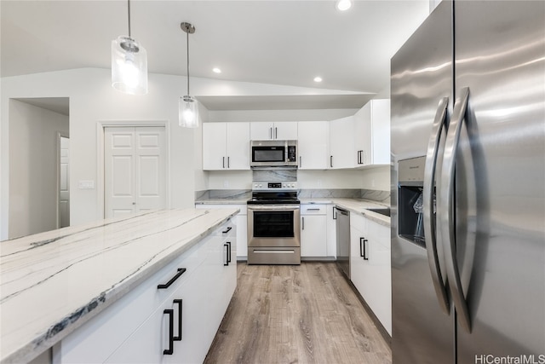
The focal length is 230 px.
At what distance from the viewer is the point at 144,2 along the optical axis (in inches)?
76.4

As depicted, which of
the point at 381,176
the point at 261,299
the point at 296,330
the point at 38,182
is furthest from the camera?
the point at 38,182

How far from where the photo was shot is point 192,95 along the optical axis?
326 centimetres

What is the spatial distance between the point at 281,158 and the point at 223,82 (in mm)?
1374

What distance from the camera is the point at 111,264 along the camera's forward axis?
29.1 inches

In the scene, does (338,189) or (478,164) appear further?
(338,189)

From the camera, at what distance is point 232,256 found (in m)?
2.07

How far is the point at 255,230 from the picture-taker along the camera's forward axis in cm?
315

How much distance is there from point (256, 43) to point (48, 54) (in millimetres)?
2687

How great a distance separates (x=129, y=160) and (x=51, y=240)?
8.85 feet

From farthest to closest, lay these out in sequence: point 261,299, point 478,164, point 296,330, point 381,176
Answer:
point 381,176 → point 261,299 → point 296,330 → point 478,164

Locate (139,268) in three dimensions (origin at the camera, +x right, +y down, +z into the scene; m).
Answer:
(-0.42, 0.27, 0.70)

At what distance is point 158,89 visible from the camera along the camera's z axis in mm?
3225

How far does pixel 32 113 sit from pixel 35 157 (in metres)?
0.71

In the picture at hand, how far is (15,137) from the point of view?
136 inches

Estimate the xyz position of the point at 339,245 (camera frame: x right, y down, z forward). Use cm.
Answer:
(87, 82, 294)

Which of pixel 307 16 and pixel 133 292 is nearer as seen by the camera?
pixel 133 292

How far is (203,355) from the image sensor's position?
1.32 meters

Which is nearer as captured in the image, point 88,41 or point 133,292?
point 133,292

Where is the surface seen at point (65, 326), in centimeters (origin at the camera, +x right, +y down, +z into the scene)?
(-41, 28, 44)

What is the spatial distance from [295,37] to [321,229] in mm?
2379

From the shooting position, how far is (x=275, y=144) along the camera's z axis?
11.3 feet

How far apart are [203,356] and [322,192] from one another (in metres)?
2.97
